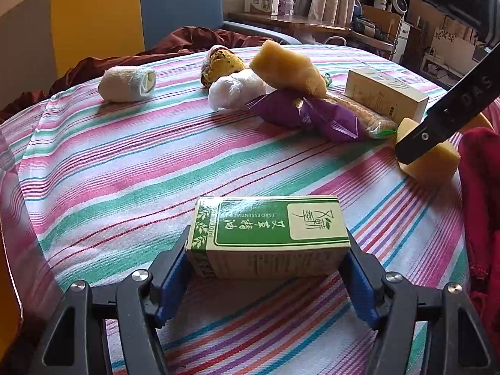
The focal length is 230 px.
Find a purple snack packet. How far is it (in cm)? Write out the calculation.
Location: (287, 108)
Opposite edges: (304, 127), (312, 97)
Apparent span = sqrt((312 - 304)^2 + (127 - 97)^2) = 31 px
True span ≈ 2.9 cm
Distance from the camera = focal length * true span / apparent span = 230 * 2.9 / 31 = 21.5 cm
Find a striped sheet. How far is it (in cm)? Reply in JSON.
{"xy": [112, 179], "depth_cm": 14.5}
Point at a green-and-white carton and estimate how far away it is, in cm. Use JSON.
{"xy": [293, 235], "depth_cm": 9.2}
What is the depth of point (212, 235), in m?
0.091
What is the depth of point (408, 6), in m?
1.793
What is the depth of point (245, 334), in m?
0.084
